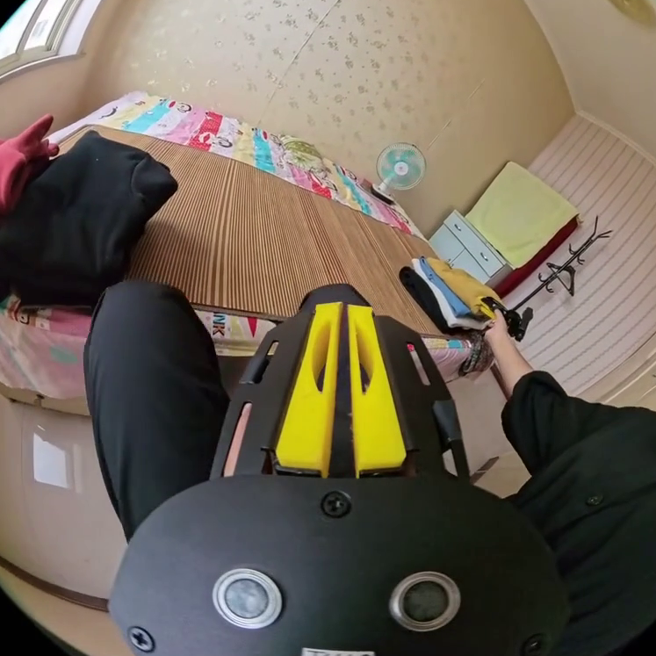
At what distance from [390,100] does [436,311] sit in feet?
6.72

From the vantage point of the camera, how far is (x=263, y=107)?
146.7 cm

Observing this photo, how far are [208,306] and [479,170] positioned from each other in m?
3.40

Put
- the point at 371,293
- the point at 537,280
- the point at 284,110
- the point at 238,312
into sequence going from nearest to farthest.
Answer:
1. the point at 238,312
2. the point at 371,293
3. the point at 284,110
4. the point at 537,280

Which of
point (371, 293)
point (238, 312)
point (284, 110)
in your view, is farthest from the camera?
point (284, 110)

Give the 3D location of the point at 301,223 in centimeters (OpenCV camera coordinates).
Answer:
(-11.6, -43.6, 98.0)

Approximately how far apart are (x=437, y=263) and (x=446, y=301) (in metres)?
0.19

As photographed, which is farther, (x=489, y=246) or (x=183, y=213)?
(x=489, y=246)

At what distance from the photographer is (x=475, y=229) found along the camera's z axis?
260.2cm

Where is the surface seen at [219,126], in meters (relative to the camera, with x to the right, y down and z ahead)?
(-0.776, -1.353, 1.255)

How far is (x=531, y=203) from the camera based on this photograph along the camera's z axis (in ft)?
6.79

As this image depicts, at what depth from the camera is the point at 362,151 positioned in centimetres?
199.3

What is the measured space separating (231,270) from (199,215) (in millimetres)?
243

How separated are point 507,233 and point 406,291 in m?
2.45

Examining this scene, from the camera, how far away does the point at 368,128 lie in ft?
5.91

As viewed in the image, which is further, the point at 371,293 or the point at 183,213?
the point at 371,293

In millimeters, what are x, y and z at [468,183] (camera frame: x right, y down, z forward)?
(1771, -1836, 2483)

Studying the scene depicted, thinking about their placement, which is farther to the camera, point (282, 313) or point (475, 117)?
point (475, 117)

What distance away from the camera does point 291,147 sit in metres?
1.57

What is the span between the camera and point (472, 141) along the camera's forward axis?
2.00m

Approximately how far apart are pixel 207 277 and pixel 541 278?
3454 mm

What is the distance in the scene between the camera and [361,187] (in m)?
1.98

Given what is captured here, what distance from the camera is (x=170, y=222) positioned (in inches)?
23.04
